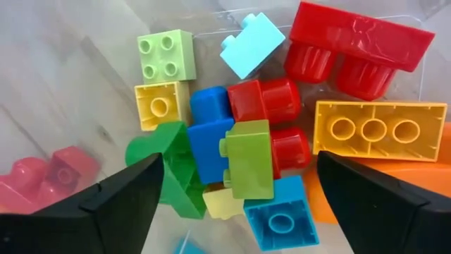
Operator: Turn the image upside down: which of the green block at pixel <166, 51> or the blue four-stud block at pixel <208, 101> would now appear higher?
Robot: The blue four-stud block.
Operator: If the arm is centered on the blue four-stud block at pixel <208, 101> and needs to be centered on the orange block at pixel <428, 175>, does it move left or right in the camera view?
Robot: Right.
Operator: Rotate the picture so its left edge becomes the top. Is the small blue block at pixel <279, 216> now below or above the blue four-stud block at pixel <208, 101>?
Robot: Below.
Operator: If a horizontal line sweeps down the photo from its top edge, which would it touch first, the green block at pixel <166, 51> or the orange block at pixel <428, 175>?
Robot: The green block.
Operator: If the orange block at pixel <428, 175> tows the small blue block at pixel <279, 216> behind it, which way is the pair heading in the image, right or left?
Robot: Right.
